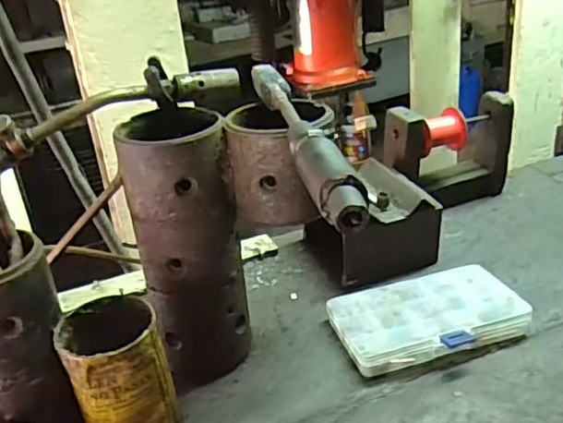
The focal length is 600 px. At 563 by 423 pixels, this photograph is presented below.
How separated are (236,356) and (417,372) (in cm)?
16.6

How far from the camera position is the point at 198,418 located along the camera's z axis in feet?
1.670

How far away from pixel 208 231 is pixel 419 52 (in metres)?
0.882

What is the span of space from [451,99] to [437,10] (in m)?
0.196

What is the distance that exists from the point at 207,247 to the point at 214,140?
0.292 feet

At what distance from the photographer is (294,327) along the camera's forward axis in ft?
1.977

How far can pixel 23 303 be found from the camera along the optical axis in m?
0.420

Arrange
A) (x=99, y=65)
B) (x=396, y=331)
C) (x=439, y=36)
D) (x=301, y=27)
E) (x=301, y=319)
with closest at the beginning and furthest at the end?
(x=396, y=331) < (x=301, y=319) < (x=99, y=65) < (x=301, y=27) < (x=439, y=36)

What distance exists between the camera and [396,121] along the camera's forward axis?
705 millimetres

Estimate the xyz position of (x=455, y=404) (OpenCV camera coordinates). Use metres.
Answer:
(0.145, 0.161, 0.496)

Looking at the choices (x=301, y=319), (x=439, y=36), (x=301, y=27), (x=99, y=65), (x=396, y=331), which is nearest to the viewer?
(x=396, y=331)

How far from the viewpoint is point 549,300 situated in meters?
0.607

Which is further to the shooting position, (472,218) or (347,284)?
(472,218)

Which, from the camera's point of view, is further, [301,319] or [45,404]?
[301,319]

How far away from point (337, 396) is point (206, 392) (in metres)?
0.116

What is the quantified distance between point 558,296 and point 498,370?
5.27 inches

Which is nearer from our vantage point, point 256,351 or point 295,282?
point 256,351

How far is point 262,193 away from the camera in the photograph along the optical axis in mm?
472

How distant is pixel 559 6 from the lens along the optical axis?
935mm

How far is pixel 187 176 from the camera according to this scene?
46.1 cm

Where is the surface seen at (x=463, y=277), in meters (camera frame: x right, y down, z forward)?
(0.191, 0.069, 0.626)

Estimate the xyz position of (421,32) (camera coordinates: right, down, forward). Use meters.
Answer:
(0.282, -0.361, 1.206)

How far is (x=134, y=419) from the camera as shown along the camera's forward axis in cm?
46.1
